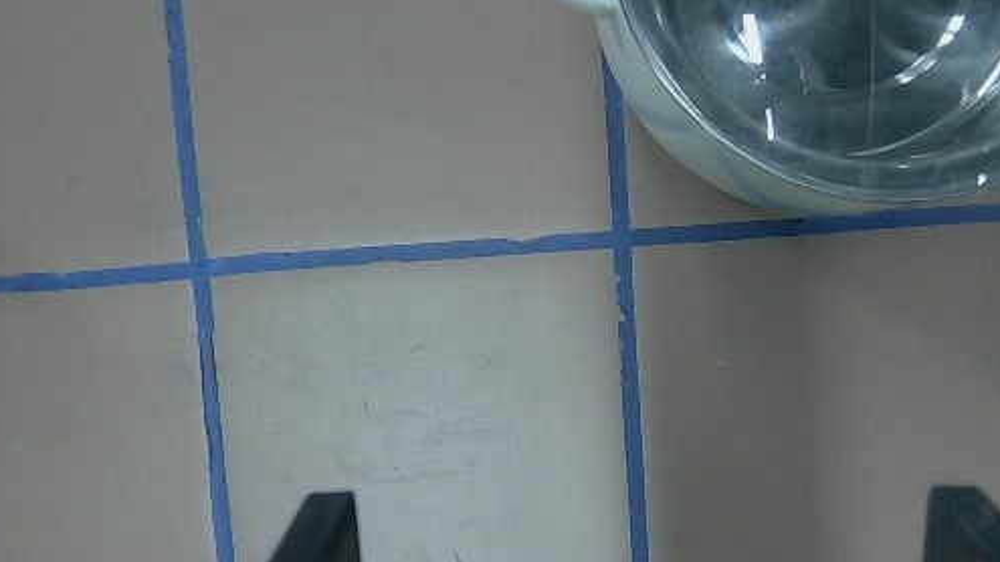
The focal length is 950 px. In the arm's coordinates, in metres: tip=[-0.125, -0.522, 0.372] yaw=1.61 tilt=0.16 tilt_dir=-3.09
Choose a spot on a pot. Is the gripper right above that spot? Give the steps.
Pot: at (863, 7)
Going straight down, the gripper lands at: (610, 323)
Offset right in the picture ≈ 0.121 m
Offset up in the picture ≈ 0.156 m
Picture right, in the arm's axes = (cos(yaw), sin(yaw)) = (cos(1.61), sin(1.61)) = (-0.039, 0.999)
Picture up, in the arm's axes = (-sin(yaw), cos(yaw)) = (-0.999, -0.039)
Move = offset right * picture right + offset up * picture up = 0.121 * (-0.039, 0.999) + 0.156 * (-0.999, -0.039) = (-0.161, 0.115) m
New position = tip + move = (-0.125, -0.522) + (-0.161, 0.115) = (-0.286, -0.407) m
Length of the move = sqrt((-0.161)^2 + 0.115^2) = 0.198 m
Lined up (within 0.02 m)? 0.198 >= 0.02, so no
